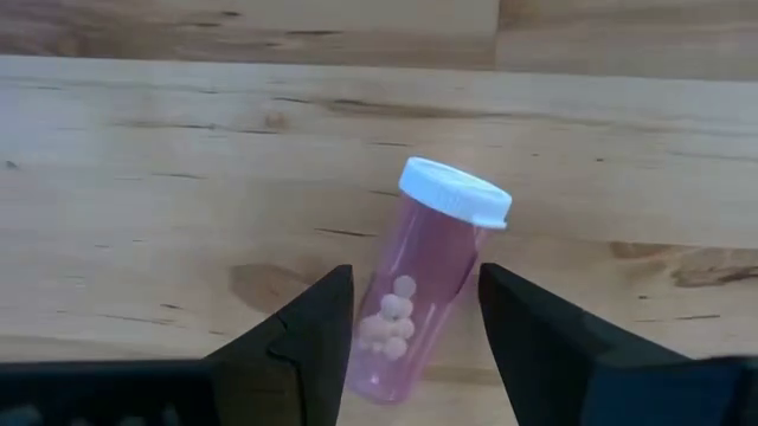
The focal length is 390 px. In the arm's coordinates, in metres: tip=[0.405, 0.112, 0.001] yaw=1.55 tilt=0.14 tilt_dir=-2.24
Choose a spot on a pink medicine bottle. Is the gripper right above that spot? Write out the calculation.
Pink medicine bottle: at (454, 205)
Going straight down, the gripper lands at: (423, 278)
Error right in the picture ≈ 0.006 m
Error up in the picture ≈ 0.024 m
Picture right, in the arm's axes = (cos(yaw), sin(yaw)) = (cos(1.55), sin(1.55)) = (0.021, 1.000)
Picture up, in the arm's axes = (-sin(yaw), cos(yaw)) = (-1.000, 0.021)
Move = error right × picture right + error up × picture up = 0.006 × (0.021, 1.000) + 0.024 × (-1.000, 0.021) = (-0.024, 0.007) m
Target = tip + move = (0.405, 0.112) + (-0.024, 0.007) = (0.381, 0.119) m
Length of the move = √((-0.024)² + 0.007²) = 0.025 m
Lined up (within 0.02 m)? 0.025 ≥ 0.02, so no
